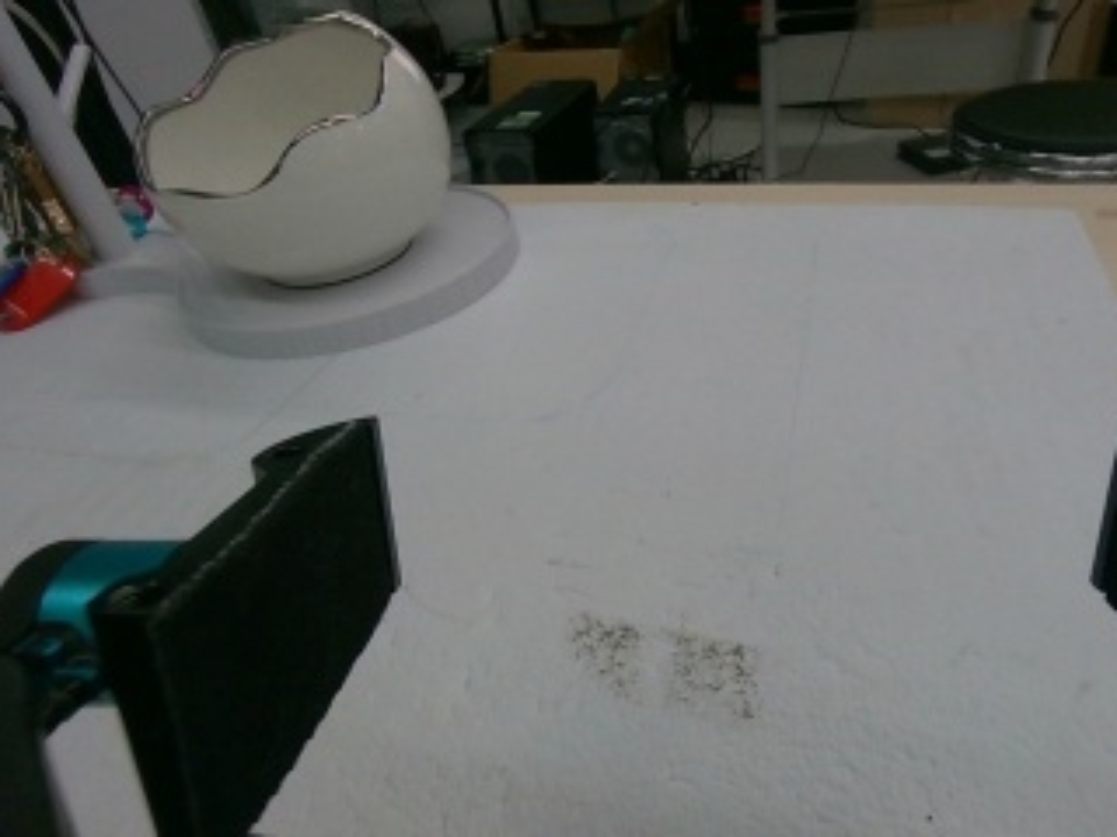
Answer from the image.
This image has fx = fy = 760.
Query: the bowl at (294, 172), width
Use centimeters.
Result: Close to 12.3 centimeters.
